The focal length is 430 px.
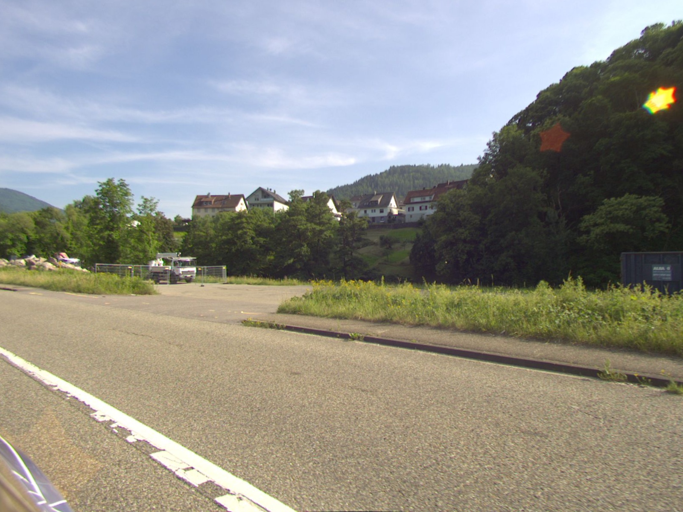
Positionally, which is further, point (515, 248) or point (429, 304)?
point (515, 248)

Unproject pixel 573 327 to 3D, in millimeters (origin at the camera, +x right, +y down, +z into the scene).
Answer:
(3747, 1125, 6713)

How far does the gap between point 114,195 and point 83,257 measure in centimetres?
1689

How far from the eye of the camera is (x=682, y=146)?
6387 cm

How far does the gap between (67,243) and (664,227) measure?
91.4 m

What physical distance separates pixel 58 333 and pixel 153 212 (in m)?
58.6

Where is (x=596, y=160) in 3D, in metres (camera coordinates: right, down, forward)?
(44.59, -16.23, 72.15)

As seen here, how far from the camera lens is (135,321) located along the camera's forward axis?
1124cm

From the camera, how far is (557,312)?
7.39 m

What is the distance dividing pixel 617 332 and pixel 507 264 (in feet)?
210

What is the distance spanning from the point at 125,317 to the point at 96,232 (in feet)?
195

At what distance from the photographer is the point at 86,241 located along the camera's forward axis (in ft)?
217

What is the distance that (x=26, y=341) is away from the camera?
28.2 ft

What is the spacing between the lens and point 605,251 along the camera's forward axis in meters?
61.4

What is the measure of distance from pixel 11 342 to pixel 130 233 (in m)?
58.3

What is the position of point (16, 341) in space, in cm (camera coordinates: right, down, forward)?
(-630, 162, 860)

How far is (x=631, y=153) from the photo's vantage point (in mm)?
66628

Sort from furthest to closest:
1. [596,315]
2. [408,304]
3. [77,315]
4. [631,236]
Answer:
[631,236], [77,315], [408,304], [596,315]

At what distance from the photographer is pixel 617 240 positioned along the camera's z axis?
62.7m

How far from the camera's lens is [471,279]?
7444 cm

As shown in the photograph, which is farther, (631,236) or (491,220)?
(491,220)

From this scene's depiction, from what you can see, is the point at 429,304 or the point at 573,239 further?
the point at 573,239

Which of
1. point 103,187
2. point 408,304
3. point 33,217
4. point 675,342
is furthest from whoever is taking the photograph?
point 33,217
